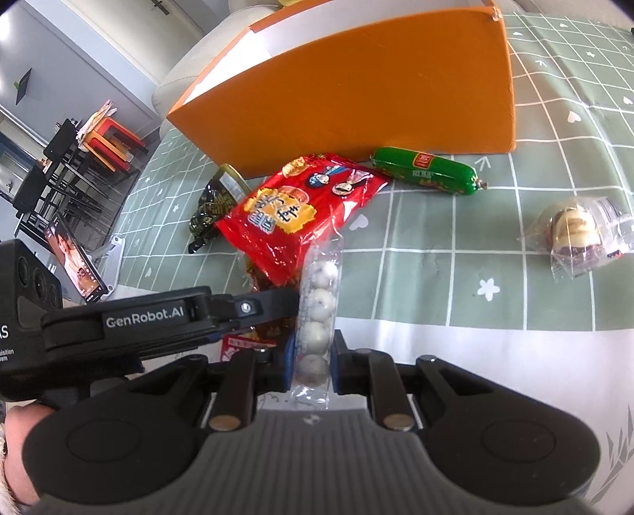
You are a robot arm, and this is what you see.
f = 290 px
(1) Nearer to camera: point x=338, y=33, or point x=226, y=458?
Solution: point x=226, y=458
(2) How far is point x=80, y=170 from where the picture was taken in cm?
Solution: ~214.2 centimeters
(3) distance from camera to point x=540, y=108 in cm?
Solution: ~17.4 centimeters
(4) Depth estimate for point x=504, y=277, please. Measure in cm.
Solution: ~15.2 centimeters
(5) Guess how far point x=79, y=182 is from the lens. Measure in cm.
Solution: ~224.6 centimeters
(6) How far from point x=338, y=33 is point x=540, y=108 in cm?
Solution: ~18.8 centimeters
